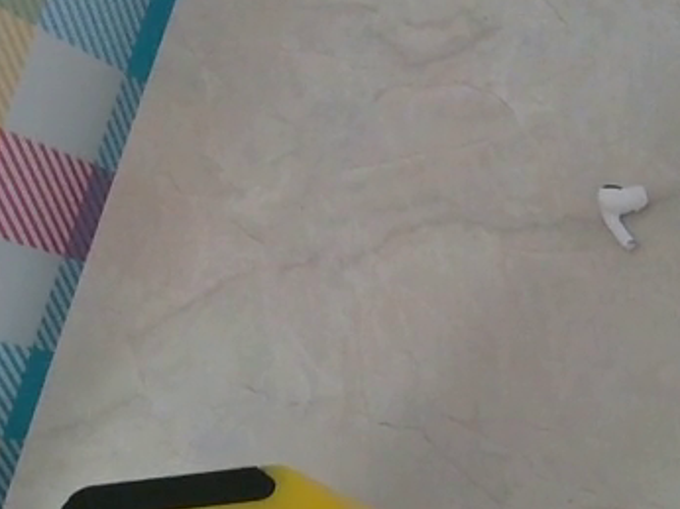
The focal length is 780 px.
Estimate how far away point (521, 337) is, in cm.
39.9
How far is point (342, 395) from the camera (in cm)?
46.1
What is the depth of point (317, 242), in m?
0.497
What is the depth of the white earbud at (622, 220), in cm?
37.0
